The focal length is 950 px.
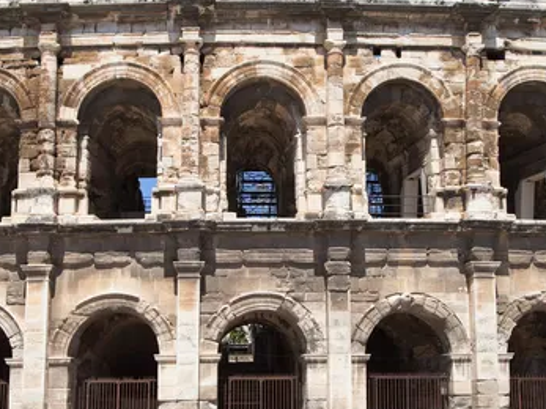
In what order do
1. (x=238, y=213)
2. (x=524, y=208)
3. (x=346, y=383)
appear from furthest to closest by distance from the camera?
(x=238, y=213), (x=524, y=208), (x=346, y=383)

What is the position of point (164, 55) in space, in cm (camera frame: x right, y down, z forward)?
(-204, -279, 1798)

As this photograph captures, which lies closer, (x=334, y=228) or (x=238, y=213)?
(x=334, y=228)

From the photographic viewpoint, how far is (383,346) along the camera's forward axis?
21.2m

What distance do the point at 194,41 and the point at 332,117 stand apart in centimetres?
291

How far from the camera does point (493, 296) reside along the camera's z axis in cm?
1697

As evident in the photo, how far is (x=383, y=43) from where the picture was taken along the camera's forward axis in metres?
18.2

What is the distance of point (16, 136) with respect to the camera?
65.9 ft

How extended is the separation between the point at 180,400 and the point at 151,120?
6.04 m

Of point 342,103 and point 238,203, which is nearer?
point 342,103

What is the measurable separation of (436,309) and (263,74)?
5.38 m

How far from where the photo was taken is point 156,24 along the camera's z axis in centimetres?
1806

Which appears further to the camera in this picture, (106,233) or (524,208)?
(524,208)

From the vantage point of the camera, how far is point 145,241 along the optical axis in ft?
56.0

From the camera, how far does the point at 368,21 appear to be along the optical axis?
1821 centimetres

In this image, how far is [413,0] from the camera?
18.1 m

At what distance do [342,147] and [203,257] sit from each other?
3232 mm

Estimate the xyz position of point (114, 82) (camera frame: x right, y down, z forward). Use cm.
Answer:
(-300, -230, 1804)

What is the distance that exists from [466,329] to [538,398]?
2.93 metres

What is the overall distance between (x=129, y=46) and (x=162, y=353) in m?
5.79

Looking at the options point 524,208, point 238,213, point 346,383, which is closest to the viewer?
point 346,383

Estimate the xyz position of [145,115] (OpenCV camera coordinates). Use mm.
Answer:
(-2567, -1789, 19248)

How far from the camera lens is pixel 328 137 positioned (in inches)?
691
